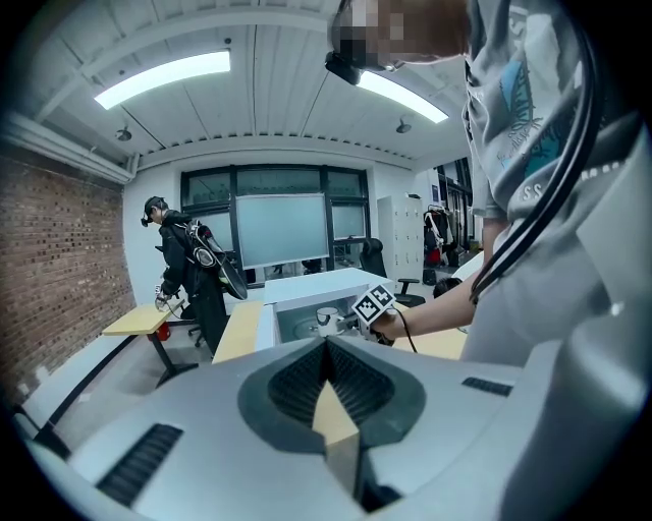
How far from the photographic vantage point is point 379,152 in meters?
2.430

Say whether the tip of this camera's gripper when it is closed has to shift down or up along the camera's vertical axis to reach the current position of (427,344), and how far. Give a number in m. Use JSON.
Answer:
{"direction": "down", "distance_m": 0.299}

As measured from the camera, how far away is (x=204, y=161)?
5.424 feet

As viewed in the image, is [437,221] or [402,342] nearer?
[402,342]

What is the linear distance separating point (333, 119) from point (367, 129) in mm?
544

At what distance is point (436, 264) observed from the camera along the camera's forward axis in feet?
10.251

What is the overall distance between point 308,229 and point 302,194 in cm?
62.4

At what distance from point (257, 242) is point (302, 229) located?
2.599 feet

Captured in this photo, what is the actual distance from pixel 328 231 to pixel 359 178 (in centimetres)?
132.0

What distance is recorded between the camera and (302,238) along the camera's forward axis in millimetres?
2651

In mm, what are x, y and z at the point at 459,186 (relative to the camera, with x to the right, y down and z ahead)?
(3909, -2179, 3334)

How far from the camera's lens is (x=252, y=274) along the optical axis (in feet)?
7.996

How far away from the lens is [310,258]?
8.973ft

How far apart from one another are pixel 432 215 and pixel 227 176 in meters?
4.233

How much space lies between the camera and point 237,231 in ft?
7.387

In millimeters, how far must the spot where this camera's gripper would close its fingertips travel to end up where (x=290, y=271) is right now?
2620

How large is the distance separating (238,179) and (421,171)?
143.19 inches

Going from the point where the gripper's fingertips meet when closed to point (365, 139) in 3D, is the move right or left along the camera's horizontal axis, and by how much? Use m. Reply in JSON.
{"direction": "right", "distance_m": 0.636}

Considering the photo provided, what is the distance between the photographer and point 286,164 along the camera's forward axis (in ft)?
7.647

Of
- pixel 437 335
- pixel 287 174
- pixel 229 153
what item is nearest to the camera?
pixel 437 335

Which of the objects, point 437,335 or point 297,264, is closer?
point 437,335

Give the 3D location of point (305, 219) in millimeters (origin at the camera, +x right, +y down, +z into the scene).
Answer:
(-349, -746, 2627)

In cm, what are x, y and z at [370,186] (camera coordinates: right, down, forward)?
(90.2, -149.7, 281.4)

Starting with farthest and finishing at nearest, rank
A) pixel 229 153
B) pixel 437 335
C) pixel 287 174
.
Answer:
pixel 287 174, pixel 229 153, pixel 437 335

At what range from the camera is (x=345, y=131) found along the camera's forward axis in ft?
6.039

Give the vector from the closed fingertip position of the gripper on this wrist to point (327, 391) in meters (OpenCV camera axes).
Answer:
(0.000, 0.334, 0.268)

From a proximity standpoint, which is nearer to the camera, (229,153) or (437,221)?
(229,153)
